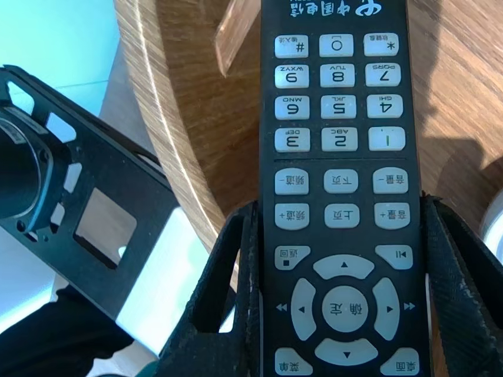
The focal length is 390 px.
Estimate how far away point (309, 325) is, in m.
0.09
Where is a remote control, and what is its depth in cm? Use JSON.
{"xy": [346, 333], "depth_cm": 8.4}
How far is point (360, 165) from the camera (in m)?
0.09
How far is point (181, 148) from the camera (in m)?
0.16
